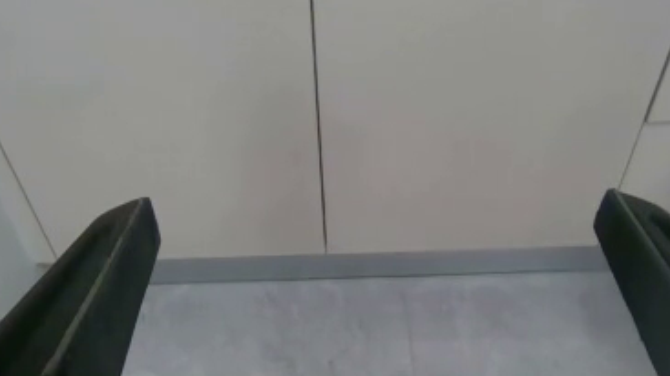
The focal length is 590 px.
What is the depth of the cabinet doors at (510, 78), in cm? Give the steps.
True size ≈ 42.6 cm
Opposite edges: (318, 78), (659, 78)
Size in pixels = 659 − 318 = 341 px
Distance from the camera = focal length × true size / size in pixels = 590 × 42.6 / 341 = 73.7 cm
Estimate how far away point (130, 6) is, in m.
0.649
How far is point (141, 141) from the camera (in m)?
0.777
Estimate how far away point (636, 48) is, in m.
0.700
